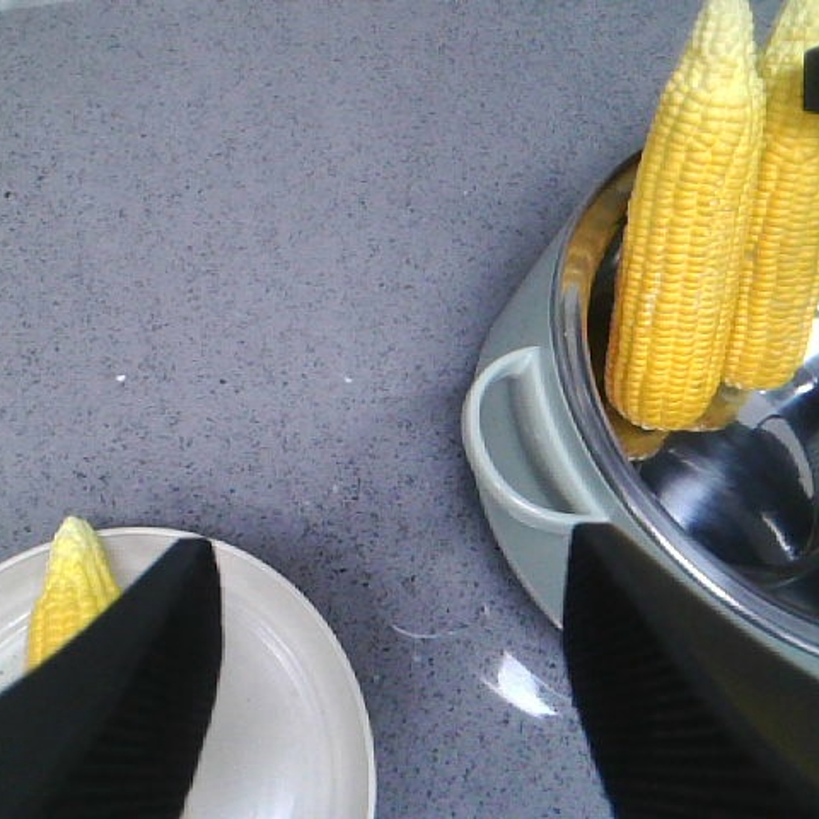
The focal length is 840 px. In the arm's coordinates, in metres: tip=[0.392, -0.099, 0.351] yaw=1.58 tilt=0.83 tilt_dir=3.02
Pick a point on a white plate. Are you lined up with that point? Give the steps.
White plate: pixel (287, 751)
Where the gripper would land if lowered straight down: (283, 714)
Gap right in the image ≈ 0.003 m
Gap up in the image ≈ -0.014 m
Image right, in the arm's axes = (cos(yaw), sin(yaw)) = (cos(1.58), sin(1.58)) = (-0.009, 1.000)
Image up, in the arm's axes = (-sin(yaw), cos(yaw)) = (-1.000, -0.009)
Move = gap right × image right + gap up × image up = 0.003 × (-0.009, 1.000) + (-0.014) × (-1.000, -0.009) = (0.014, 0.003) m
New position = tip + move = (0.392, -0.099) + (0.014, 0.003) = (0.406, -0.096) m
Length of the move = √(0.014² + 0.003²) = 0.014 m
Lined up (within 0.02 m)? 0.014 < 0.02, so yes
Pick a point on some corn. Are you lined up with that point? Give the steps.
Corn: pixel (702, 154)
Where the gripper would land if lowered straight down: (283, 714)
Gap right in the image ≈ 0.130 m
Gap up in the image ≈ 0.178 m
Image right, in the arm's axes = (cos(yaw), sin(yaw)) = (cos(1.58), sin(1.58)) = (-0.009, 1.000)
Image up, in the arm's axes = (-sin(yaw), cos(yaw)) = (-1.000, -0.009)
Move = gap right × image right + gap up × image up = 0.130 × (-0.009, 1.000) + 0.178 × (-1.000, -0.009) = (-0.179, 0.128) m
New position = tip + move = (0.392, -0.099) + (-0.179, 0.128) = (0.213, 0.029) m
Length of the move = √((-0.179)² + 0.128²) = 0.220 m
Lined up (within 0.02 m)? 0.220 ≥ 0.02, so no
